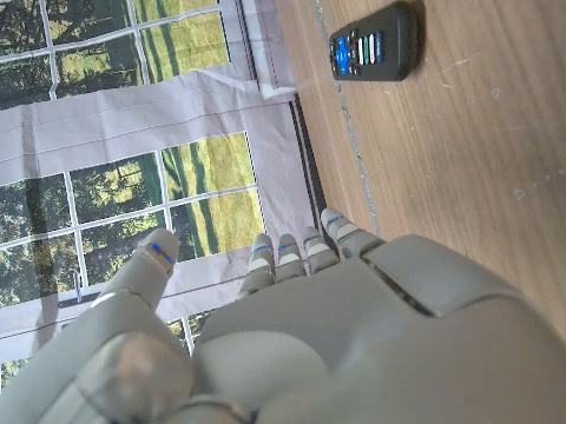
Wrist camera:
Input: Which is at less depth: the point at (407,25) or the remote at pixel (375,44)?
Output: the point at (407,25)
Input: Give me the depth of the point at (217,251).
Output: around 536 mm
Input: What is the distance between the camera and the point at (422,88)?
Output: around 178 mm
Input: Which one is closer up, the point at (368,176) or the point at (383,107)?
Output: the point at (383,107)
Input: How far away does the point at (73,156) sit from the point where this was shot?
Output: around 553 mm
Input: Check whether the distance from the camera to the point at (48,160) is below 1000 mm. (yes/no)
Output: yes
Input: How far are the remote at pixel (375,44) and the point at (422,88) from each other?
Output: around 43 mm
